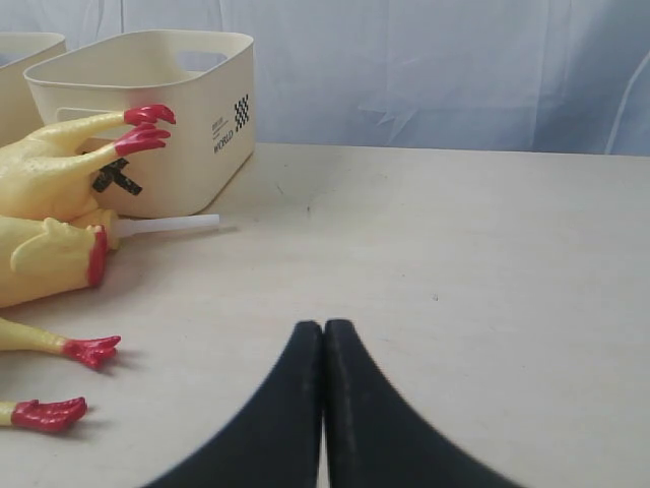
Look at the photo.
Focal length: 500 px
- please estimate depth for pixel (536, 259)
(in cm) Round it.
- 45 centimeters
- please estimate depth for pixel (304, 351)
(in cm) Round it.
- 10 centimeters
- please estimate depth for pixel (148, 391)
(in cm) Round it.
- 33 centimeters
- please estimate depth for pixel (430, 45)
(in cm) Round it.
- 71 centimeters
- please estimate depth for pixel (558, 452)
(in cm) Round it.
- 29 centimeters
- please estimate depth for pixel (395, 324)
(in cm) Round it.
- 38 centimeters
